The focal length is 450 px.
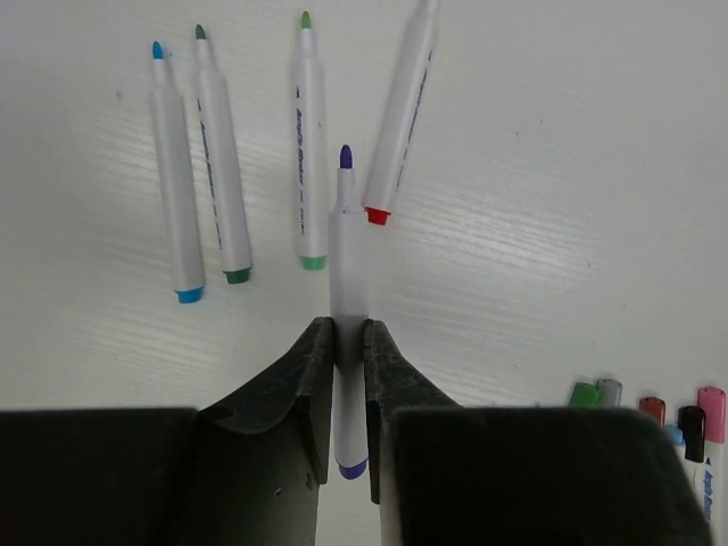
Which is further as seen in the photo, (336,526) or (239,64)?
(336,526)

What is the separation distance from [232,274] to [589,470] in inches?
7.63

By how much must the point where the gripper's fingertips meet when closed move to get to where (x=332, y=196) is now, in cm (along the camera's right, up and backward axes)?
(-1.0, 5.5, -6.1)

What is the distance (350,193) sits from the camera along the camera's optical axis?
0.450 feet

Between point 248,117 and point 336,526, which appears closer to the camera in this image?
point 248,117

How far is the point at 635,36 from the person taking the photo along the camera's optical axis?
21.7 cm

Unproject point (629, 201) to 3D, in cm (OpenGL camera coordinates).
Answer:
(13.8, 4.1, -23.2)

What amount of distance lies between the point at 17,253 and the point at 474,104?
22.1 centimetres

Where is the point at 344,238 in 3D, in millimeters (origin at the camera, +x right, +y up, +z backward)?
(-7, 13, -138)

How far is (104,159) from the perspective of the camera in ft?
0.640

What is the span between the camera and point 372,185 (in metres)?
0.209

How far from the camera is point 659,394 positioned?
0.257 m

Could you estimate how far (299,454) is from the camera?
0.075 meters

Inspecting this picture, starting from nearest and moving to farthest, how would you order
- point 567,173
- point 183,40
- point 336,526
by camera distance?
1. point 183,40
2. point 567,173
3. point 336,526

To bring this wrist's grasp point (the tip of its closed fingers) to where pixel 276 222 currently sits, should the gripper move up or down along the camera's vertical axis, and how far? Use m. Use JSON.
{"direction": "up", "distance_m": 0.043}

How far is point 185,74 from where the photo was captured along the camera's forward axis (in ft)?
0.632

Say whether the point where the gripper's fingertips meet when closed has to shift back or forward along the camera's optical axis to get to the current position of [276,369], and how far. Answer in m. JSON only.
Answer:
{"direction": "back", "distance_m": 0.049}

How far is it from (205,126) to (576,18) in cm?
18.2

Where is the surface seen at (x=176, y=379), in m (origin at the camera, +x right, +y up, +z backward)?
(-0.094, -0.049, -0.218)

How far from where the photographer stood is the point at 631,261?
9.40 inches

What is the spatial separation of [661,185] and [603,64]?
0.071 metres

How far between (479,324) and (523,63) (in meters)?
0.130

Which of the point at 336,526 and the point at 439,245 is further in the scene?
the point at 336,526

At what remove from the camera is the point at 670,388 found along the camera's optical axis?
257mm

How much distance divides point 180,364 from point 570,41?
246mm

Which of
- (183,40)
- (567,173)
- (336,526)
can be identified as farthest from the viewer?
(336,526)

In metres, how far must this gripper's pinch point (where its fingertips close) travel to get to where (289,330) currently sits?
0.079
